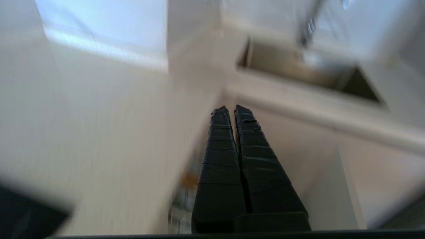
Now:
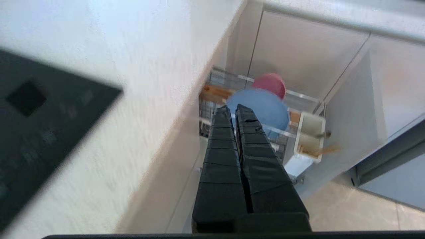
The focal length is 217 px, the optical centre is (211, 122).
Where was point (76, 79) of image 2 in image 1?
[17, 199]
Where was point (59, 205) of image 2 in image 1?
out of view
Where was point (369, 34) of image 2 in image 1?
[334, 131]
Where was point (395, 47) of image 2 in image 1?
[359, 144]
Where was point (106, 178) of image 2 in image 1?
out of view
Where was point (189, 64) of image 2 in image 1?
[159, 179]
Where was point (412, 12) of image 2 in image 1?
[367, 117]
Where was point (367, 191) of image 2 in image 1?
out of view
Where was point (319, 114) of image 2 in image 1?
hidden
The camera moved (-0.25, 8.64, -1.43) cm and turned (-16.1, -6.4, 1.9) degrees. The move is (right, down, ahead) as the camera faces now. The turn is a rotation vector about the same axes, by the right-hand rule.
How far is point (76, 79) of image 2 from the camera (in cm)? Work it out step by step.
Same point in image 1: (17, 199)
Lens distortion: small
With the camera's turn undone = (17, 199) rotated by (16.1, 6.4, -1.9) degrees = (67, 137)
Disparity in y = 137 - 79 = 58 px
Pixels from centre = 137 - 122 = 15 px
Depth = (focal length * move down - pixels from centre * move ahead) / disparity = (217 * 8.64 - 15 * (-1.43)) / 58 = (1874.88 - (-21.45)) / 58 = 1896.33 / 58 = 32.7 cm
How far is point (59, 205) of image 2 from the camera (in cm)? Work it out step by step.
Same point in image 1: out of view, so can't triangulate
Depth by eye ~ 22.8 cm
